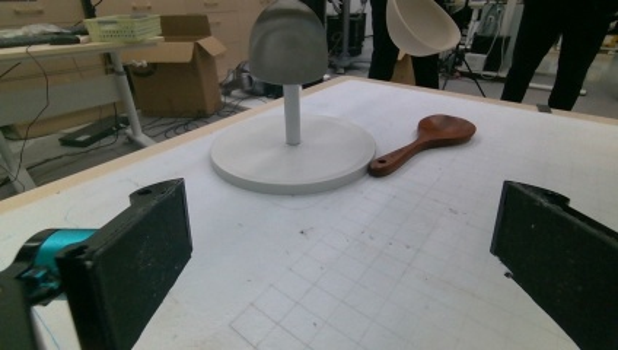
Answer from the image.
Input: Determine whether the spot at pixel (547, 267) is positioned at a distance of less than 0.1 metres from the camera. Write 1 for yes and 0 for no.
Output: 1
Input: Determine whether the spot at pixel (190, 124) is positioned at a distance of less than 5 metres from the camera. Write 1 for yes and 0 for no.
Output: 1
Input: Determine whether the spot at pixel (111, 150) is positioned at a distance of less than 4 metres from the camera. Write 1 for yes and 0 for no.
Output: 1
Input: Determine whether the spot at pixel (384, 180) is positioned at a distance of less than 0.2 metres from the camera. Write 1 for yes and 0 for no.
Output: 0
